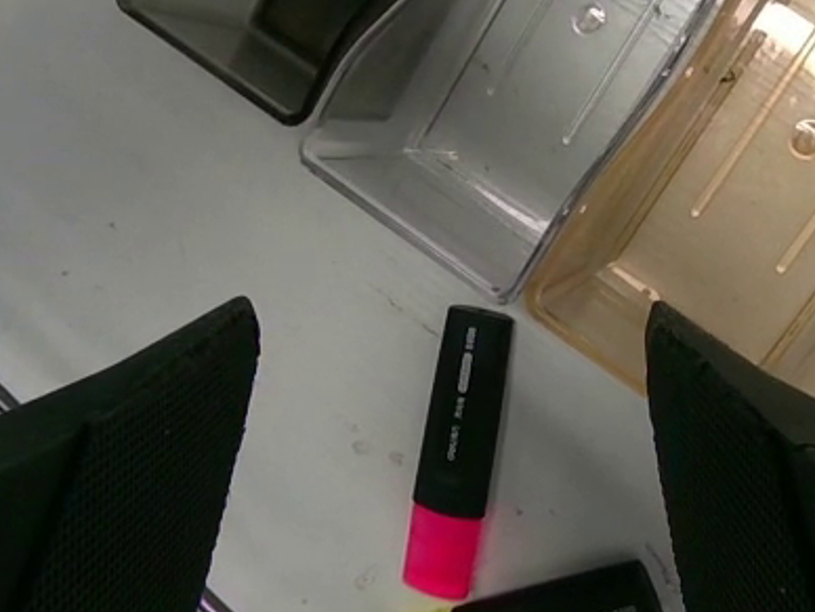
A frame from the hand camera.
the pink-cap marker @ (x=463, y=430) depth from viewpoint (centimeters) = 29.0
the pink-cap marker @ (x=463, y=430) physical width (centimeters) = 2.6
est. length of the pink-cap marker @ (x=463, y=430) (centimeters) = 10.5
